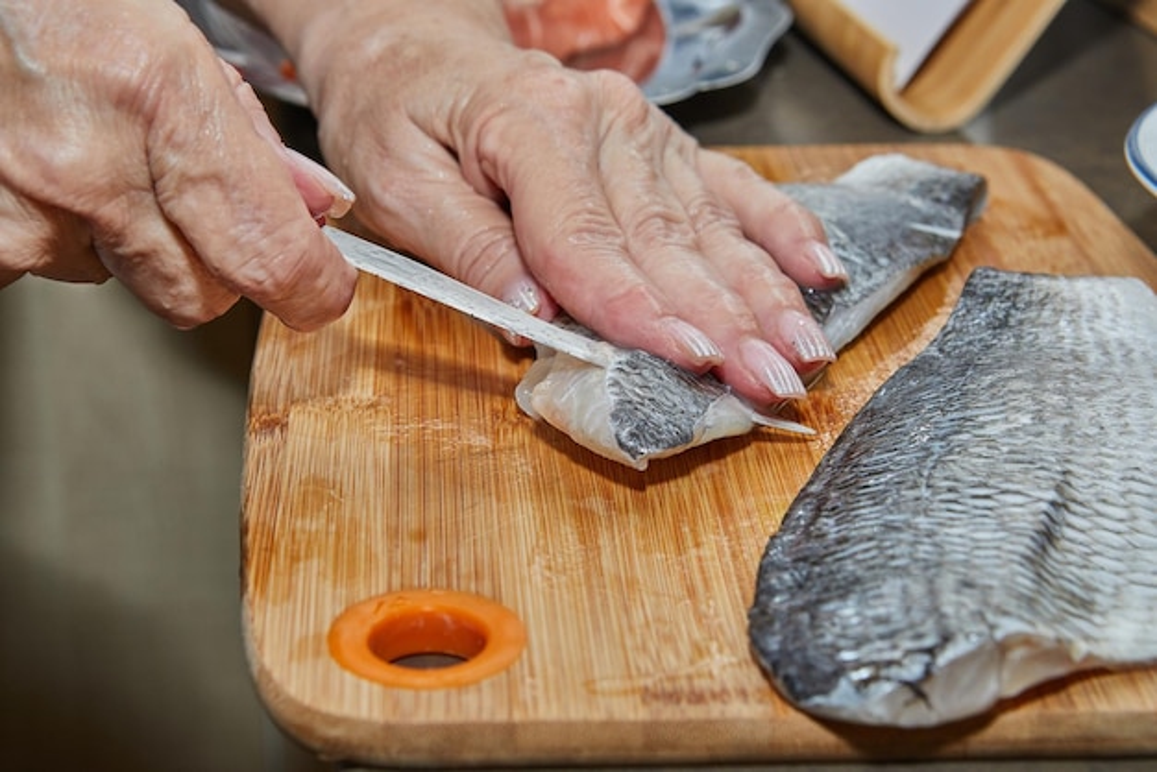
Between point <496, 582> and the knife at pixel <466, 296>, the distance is 0.088 m.
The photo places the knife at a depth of 0.599 m.
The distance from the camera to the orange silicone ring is 0.541 m.
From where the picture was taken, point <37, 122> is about 0.508 m away.
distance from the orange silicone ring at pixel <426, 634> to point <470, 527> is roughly 0.041 m
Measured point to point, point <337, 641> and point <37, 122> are 0.143 m apart.
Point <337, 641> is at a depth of 0.530 m.
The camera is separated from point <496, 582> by 0.555 m.
